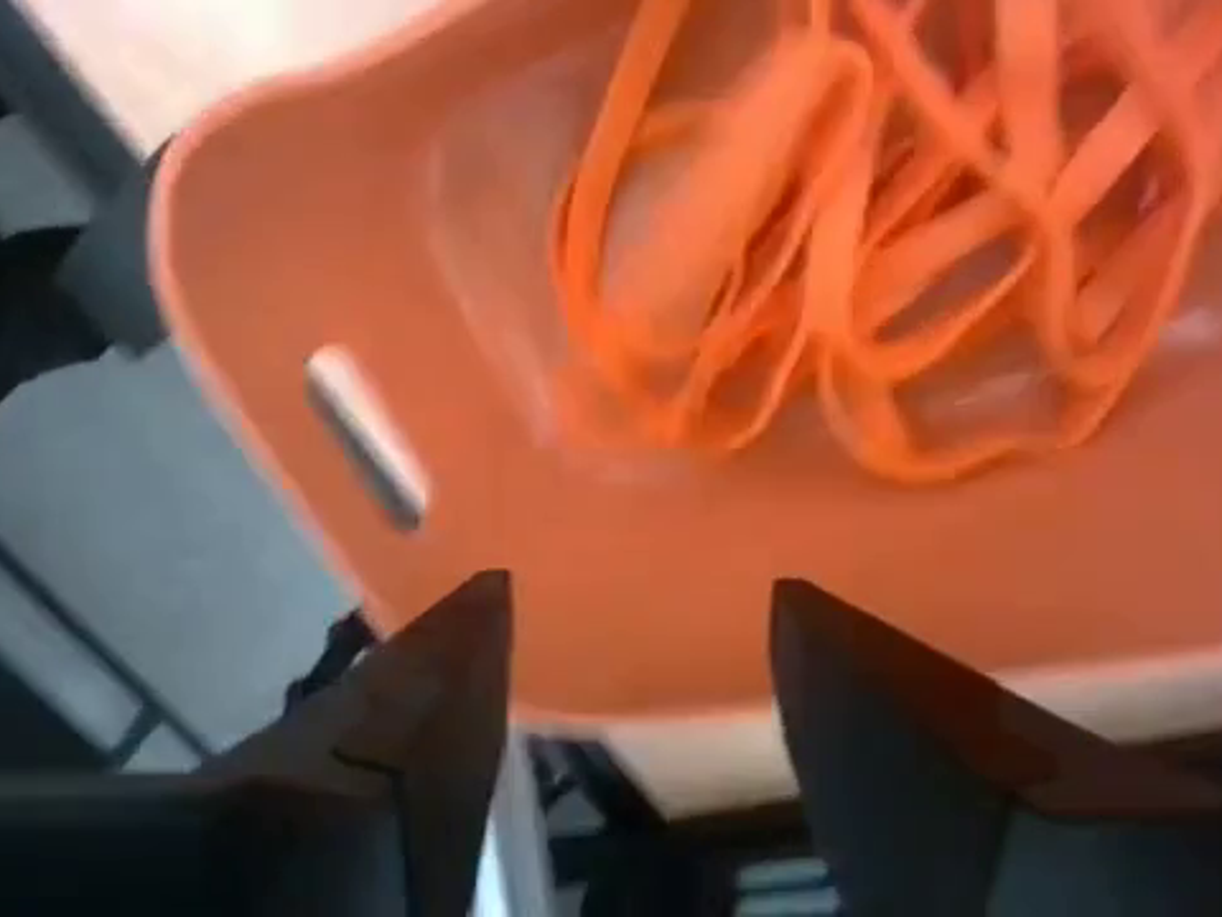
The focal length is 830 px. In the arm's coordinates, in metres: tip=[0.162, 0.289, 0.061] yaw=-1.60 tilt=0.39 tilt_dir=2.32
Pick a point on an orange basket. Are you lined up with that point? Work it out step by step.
Orange basket: pixel (515, 383)
Going straight down, the gripper lands at: (711, 406)
Error right in the image ~ -0.040 m
Error up in the image ~ -0.005 m (as if seen from straight overhead; perspective puts the point's pixel above the landing spot)
Image right, in the arm's axes = (cos(yaw), sin(yaw)) = (cos(-1.60), sin(-1.60)) = (-0.029, -1.000)
Image up, in the arm's axes = (-sin(yaw), cos(yaw)) = (1.000, -0.029)
Move = error right * image right + error up * image up = -0.040 * (-0.029, -1.000) + (-0.005) * (1.000, -0.029) = (-0.004, 0.040) m
New position = tip + move = (0.162, 0.289) + (-0.004, 0.040) = (0.158, 0.329) m
Distance to move = sqrt((-0.004)**2 + 0.040**2) = 0.040 m
Lined up (within 0.02 m)? 0.040 >= 0.02, so no
